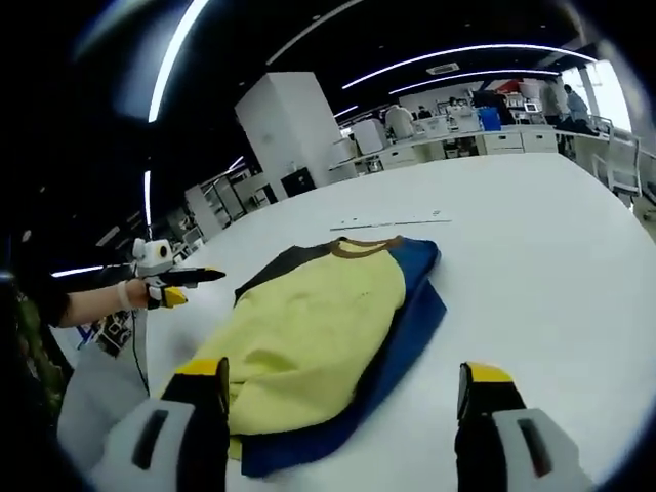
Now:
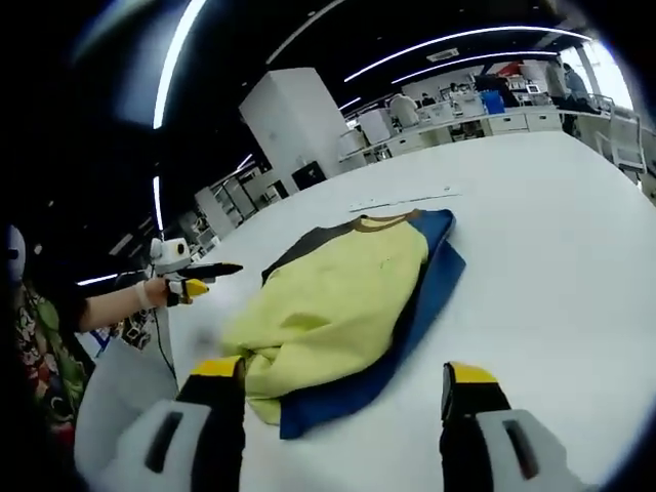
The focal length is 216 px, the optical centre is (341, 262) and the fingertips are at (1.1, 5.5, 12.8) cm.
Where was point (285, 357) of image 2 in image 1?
[247, 397]
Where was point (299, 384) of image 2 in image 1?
[261, 429]
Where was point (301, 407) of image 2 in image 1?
[264, 450]
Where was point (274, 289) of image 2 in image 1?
[243, 314]
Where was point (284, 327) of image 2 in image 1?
[248, 362]
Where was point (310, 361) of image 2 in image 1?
[272, 405]
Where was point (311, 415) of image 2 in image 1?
[273, 459]
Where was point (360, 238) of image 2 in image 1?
[336, 264]
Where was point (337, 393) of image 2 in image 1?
[299, 442]
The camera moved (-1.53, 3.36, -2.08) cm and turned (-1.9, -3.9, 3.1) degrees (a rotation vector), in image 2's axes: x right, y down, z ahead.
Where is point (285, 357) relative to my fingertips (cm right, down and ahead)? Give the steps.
Same point in image 1: (247, 397)
Lens distortion: too large to triangulate
Depth: about 19.1 cm
Right of the camera: about -5.5 cm
Down from the camera: about 9.2 cm
From the fingertips = (right, down, depth) - fingertips = (-5.5, 9.2, 19.1) - (1.1, 5.5, 12.8) = (-6.6, 3.7, 6.3) cm
Between the fingers? no
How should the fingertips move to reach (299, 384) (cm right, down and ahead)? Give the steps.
Same point in image 1: (261, 429)
Lens distortion: too large to triangulate
Depth: about 16.3 cm
Right of the camera: about -3.6 cm
Down from the camera: about 10.6 cm
From the fingertips = (right, down, depth) - fingertips = (-3.6, 10.6, 16.3) - (1.1, 5.5, 12.8) = (-4.7, 5.1, 3.5) cm
Between the fingers? no
